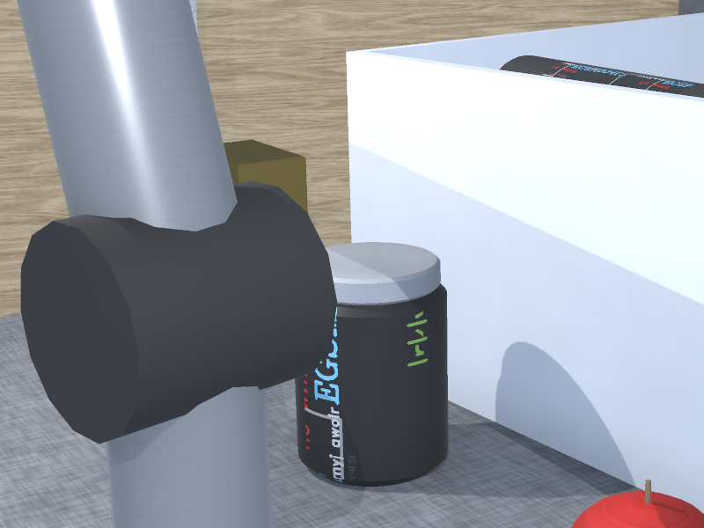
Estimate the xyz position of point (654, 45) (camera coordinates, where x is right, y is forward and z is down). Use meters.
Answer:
(0.241, 1.046, -0.174)

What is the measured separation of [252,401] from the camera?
0.47 metres

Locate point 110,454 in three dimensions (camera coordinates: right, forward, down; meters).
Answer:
(-0.087, 0.473, 0.069)

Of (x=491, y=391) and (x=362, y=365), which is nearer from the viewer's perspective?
(x=362, y=365)

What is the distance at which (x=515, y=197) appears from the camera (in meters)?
0.77

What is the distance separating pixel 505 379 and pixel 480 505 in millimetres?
115

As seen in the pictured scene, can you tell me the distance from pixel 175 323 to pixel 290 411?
433mm

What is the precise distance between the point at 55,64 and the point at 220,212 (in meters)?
0.07

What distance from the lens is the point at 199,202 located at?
1.475 feet

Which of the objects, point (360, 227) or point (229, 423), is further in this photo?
point (360, 227)

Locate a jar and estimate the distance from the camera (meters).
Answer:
(379, 370), 0.717 meters

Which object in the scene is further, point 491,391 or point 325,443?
point 491,391

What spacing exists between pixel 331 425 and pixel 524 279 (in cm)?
14.8

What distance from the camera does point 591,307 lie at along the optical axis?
737 mm

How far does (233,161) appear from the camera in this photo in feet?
8.54

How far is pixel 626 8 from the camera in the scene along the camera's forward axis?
11.941 feet

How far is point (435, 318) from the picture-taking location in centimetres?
72.8

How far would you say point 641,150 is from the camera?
2.247ft
